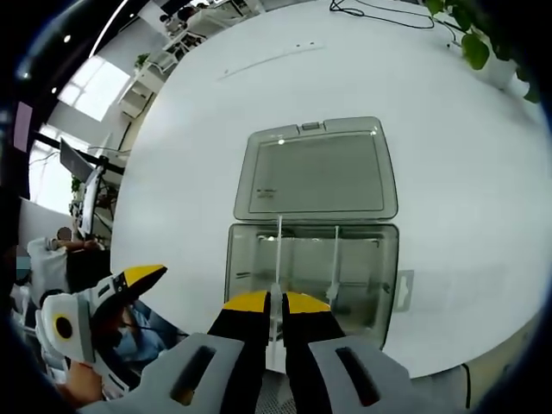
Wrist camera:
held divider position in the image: column 279, row 251
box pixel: column 379, row 277
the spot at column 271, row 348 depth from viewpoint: 18.0 cm.
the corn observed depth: Not in the image.
